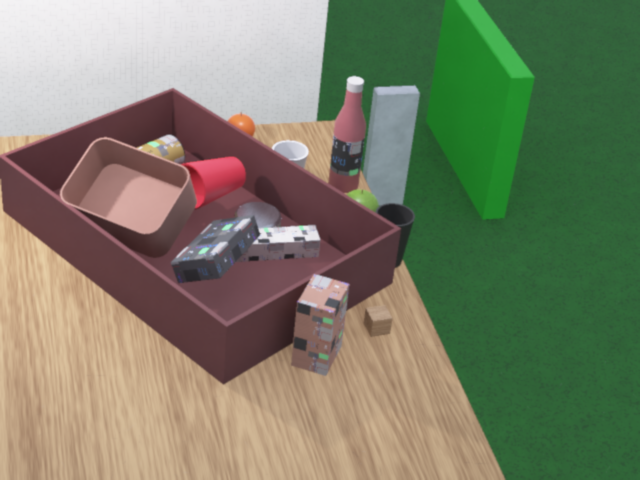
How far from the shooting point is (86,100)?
265.3 cm

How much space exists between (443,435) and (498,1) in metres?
3.75

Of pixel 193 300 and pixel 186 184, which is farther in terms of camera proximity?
pixel 186 184

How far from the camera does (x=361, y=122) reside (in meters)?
2.30

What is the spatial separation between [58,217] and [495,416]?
1.55 metres

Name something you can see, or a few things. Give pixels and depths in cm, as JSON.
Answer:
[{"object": "bin", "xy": [132, 195], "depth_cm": 215.7}, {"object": "bottle", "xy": [348, 140], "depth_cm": 230.6}]

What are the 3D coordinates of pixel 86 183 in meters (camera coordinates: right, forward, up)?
(-0.410, 2.151, 0.099)

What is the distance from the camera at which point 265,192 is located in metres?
2.31

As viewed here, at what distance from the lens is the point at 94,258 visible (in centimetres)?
205.6

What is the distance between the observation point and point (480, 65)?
3.89 meters

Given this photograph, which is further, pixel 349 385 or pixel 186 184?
pixel 186 184

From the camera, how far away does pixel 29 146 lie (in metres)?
2.19

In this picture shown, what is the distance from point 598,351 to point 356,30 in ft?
6.56

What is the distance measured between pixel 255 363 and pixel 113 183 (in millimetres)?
452

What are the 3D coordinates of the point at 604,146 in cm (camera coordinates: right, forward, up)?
(102.5, 441.3, 33.7)

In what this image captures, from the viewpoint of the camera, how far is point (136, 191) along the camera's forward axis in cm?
216.0

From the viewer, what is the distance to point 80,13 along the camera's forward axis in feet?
8.30

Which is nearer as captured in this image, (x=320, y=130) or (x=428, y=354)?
(x=428, y=354)
